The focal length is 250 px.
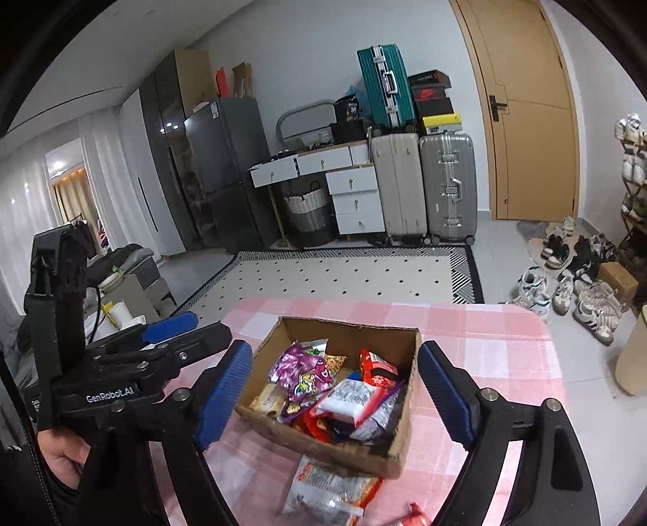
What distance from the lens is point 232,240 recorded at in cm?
261.5

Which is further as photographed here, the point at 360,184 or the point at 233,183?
the point at 233,183

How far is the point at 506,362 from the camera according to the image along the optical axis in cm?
32.8

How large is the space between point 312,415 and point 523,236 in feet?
7.461

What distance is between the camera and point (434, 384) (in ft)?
0.329

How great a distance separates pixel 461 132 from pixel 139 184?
160.17 inches

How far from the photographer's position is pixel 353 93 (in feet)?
5.373

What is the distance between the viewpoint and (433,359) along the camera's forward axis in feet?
0.345

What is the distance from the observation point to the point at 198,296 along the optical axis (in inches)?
79.11

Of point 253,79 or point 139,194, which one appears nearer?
point 253,79

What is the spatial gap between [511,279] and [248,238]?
2409mm

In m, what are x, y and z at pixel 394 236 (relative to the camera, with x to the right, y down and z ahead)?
(0.486, -0.349, 2.016)

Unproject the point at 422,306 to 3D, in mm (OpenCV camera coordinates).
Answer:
(184, 59, 505)

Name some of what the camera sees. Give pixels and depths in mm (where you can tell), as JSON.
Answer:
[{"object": "red packet", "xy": [374, 364], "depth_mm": 310}, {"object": "purple packet", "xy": [301, 366]}]

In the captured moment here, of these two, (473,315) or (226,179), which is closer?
(473,315)

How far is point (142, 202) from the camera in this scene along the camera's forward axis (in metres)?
2.791

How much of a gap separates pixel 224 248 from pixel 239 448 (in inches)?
115.73

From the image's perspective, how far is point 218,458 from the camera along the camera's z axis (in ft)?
0.918
